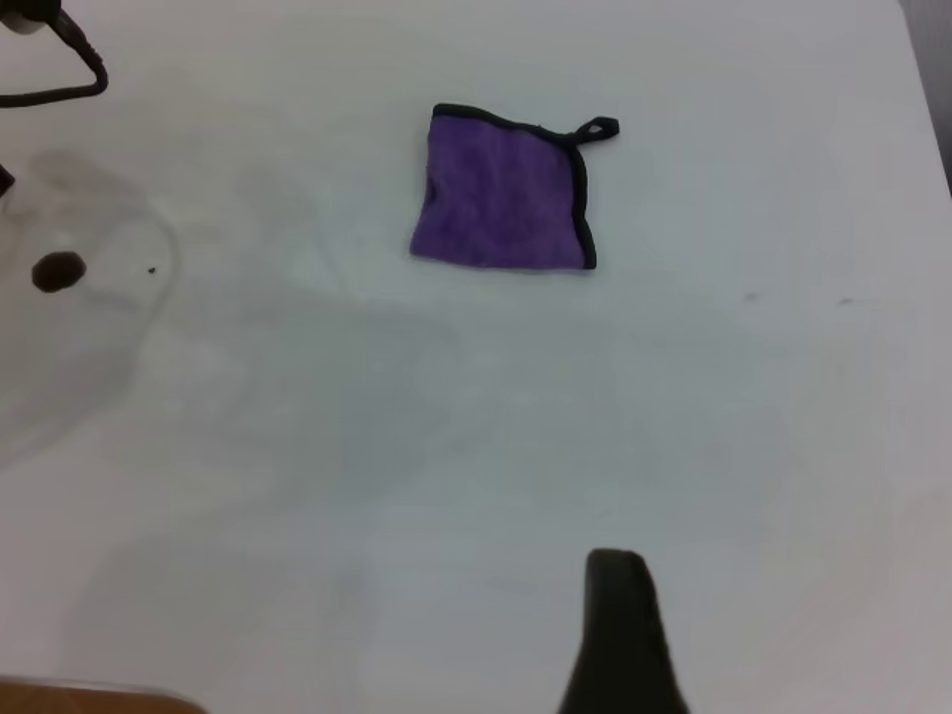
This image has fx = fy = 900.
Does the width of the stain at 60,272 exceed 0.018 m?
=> yes
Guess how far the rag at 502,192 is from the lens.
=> about 58.1 cm
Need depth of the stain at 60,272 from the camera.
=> about 55.5 cm
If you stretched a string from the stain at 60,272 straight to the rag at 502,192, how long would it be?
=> about 27.6 cm
